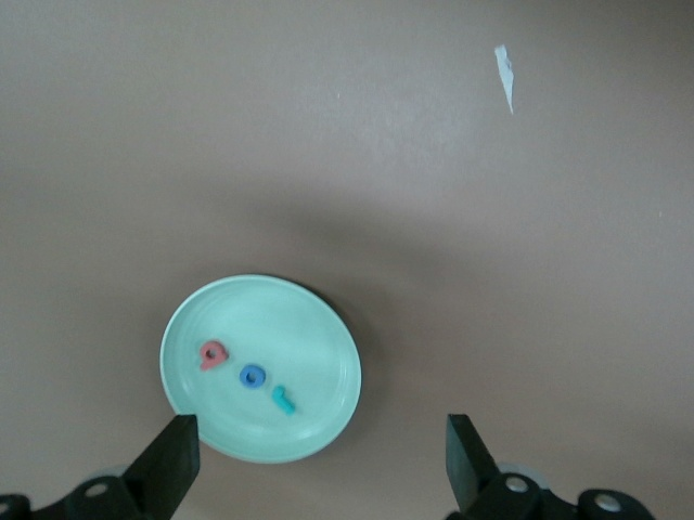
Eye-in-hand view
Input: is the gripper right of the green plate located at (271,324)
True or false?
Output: True
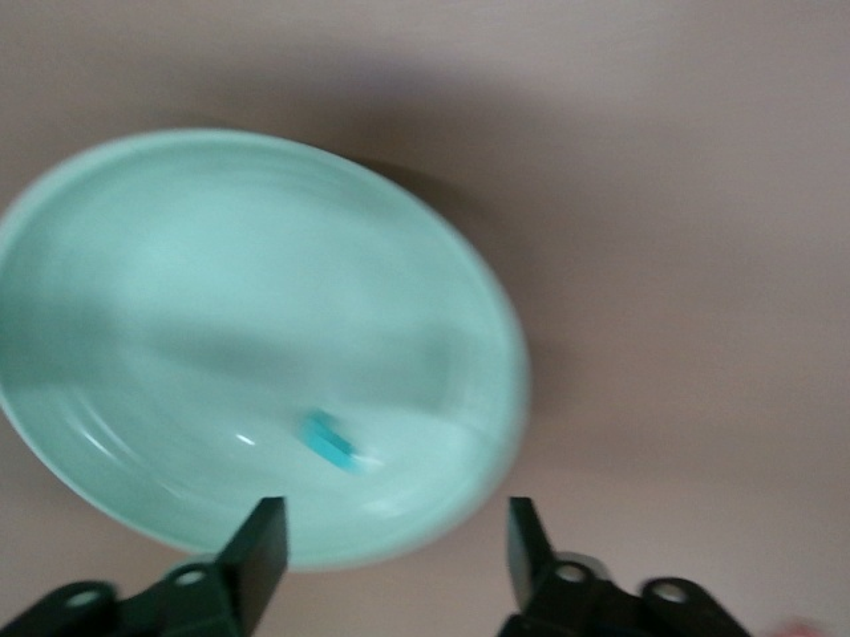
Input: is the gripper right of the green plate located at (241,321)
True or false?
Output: True
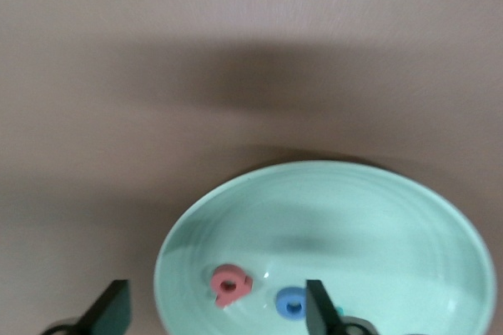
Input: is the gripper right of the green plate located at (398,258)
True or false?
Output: False
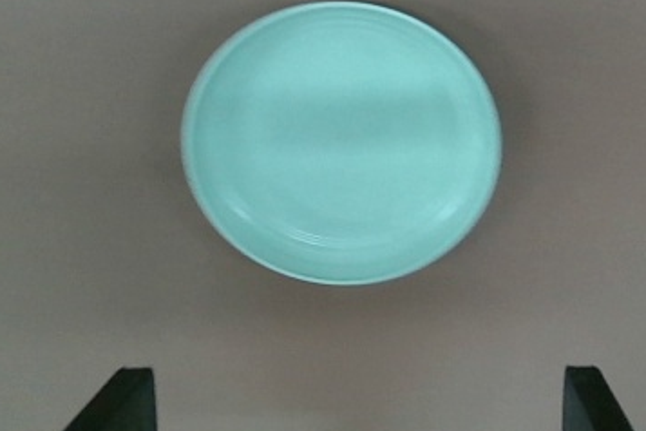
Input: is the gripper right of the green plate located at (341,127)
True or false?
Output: True
